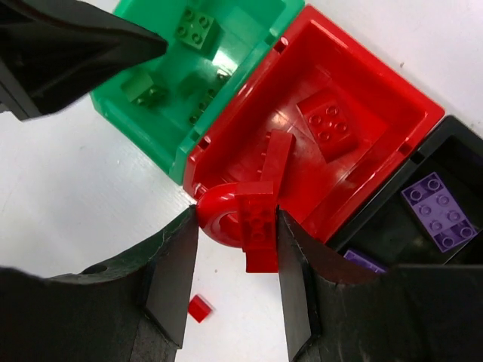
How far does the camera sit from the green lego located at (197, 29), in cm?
27.9 cm
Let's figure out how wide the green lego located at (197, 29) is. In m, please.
0.037 m
